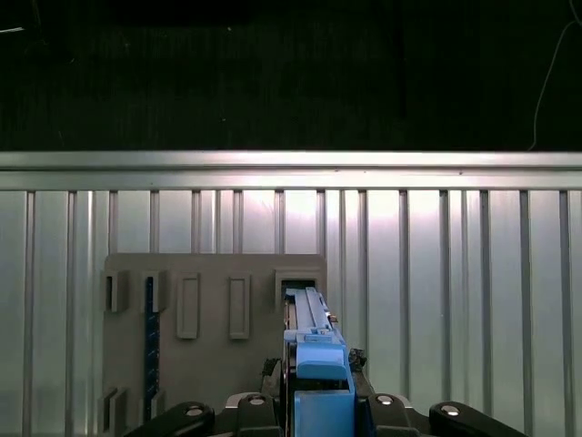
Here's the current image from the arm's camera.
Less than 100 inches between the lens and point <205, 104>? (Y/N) Y
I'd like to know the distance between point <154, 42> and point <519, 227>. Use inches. about 46.5 inches
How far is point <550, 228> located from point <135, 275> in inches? about 15.7 inches
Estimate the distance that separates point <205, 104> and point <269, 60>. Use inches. about 9.8 inches
